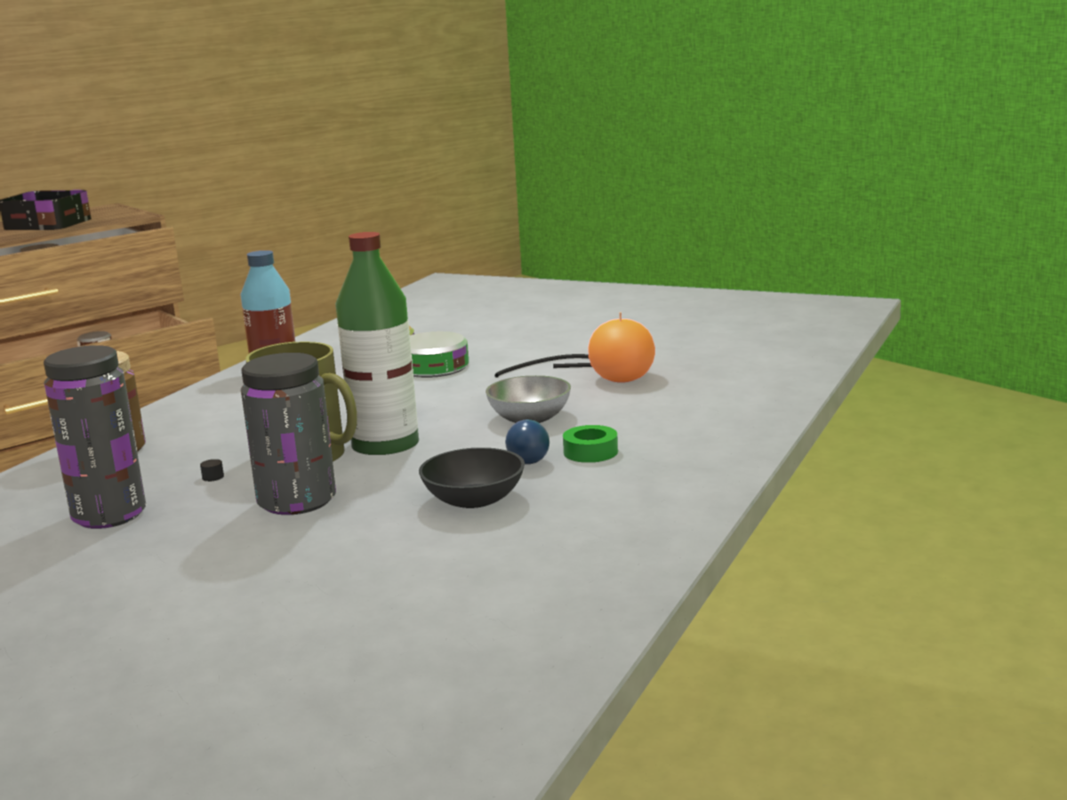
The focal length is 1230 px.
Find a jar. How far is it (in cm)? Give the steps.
Position in the image: (287, 433)
Edges: (278, 354), (298, 514)
Size in pixels = sqrt((298 - 278)^2 + (514 - 354)^2) = 161 px
Real size ≈ 14.3 cm
Depth = focal length * real size / size in pixels = 1230 * 14.3 / 161 = 109.2 cm
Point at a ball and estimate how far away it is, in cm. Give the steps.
Position in the image: (528, 441)
Edges: (511, 427), (546, 454)
Size in pixels = sqrt((546 - 511)^2 + (454 - 427)^2) = 44 px
Real size ≈ 4.1 cm
Depth = focal length * real size / size in pixels = 1230 * 4.1 / 44 = 114.6 cm
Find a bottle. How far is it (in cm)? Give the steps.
Position in the image: (266, 304)
Edges: (242, 303), (289, 297)
Size in pixels = sqrt((289 - 242)^2 + (303 - 297)^2) = 47 px
Real size ≈ 5.4 cm
Depth = focal length * real size / size in pixels = 1230 * 5.4 / 47 = 141.3 cm
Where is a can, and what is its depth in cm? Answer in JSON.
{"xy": [438, 354], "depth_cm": 144.9}
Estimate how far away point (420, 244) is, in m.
5.15
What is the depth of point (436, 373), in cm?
145.6
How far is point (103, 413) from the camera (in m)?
1.06
